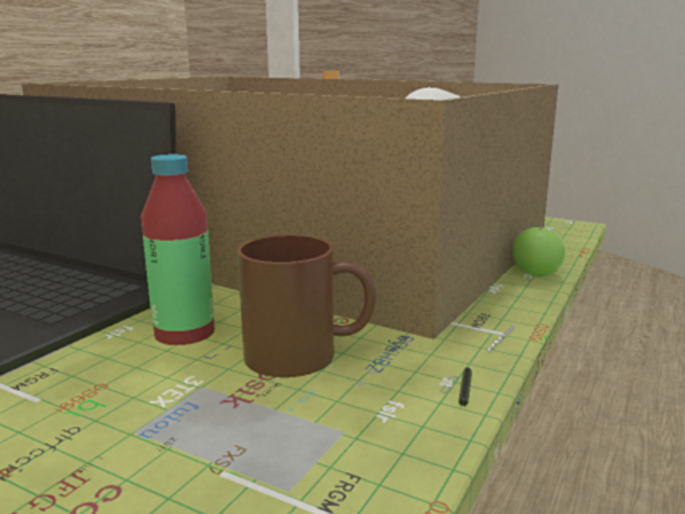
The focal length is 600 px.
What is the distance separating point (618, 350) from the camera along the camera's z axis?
7.961ft

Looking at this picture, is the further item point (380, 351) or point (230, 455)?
point (380, 351)

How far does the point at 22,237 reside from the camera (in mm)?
785

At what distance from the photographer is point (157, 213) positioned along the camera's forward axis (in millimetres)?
527

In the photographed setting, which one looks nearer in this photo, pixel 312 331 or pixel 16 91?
pixel 312 331

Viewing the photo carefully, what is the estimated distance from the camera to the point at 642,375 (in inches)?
87.82

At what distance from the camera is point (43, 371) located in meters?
0.52

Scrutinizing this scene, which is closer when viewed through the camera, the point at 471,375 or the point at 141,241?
the point at 471,375

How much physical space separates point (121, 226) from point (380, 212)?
31.2 cm

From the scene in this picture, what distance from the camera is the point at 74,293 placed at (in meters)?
0.65

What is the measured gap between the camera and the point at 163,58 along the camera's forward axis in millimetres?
1241

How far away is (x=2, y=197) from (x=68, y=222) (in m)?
0.13

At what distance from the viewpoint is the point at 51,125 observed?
719 millimetres

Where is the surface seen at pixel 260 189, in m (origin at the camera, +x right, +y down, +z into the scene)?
(-0.086, -0.071, 0.635)

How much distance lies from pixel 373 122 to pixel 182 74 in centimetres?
87.7

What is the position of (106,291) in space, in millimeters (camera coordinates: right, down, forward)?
(-255, 37, 659)

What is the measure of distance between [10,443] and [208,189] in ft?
1.10
